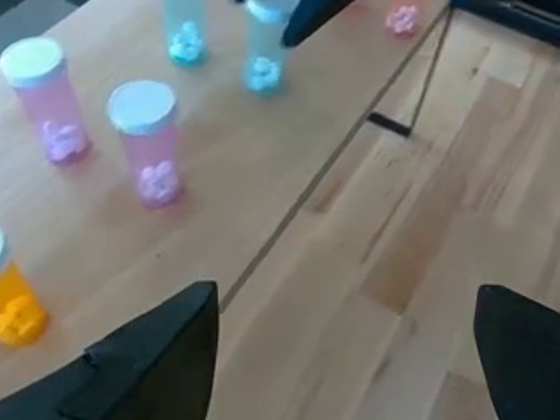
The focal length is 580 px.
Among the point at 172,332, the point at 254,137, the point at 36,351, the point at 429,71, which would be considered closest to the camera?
the point at 172,332

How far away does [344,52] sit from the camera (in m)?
0.355

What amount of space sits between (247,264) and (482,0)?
159mm

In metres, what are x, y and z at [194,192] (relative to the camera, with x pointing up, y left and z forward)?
(0.009, 0.043, 0.289)

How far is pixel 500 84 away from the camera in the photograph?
0.563m

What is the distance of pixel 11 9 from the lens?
194.5 cm

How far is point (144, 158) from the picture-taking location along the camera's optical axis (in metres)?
0.257

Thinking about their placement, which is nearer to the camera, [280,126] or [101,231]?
[101,231]

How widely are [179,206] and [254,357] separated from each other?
0.153 m

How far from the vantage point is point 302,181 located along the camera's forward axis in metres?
0.296

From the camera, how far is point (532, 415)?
85 millimetres

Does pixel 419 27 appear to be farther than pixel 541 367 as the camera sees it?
Yes

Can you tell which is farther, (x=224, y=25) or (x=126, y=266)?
(x=224, y=25)

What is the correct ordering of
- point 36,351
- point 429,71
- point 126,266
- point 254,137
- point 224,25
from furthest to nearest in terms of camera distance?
1. point 429,71
2. point 224,25
3. point 254,137
4. point 126,266
5. point 36,351

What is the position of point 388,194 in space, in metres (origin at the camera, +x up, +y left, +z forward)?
(0.013, -0.092, 0.478)

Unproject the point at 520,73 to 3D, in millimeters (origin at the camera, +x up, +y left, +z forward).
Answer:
(139, -245, 573)

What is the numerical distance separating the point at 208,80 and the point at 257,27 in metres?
0.047

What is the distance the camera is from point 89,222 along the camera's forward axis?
0.909ft

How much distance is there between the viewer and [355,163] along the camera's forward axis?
49.6 cm

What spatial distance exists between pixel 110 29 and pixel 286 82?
0.385 feet

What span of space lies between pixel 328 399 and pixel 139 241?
18.2 cm

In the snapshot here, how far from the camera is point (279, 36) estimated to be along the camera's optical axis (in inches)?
12.22

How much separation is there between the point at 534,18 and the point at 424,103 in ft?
0.592
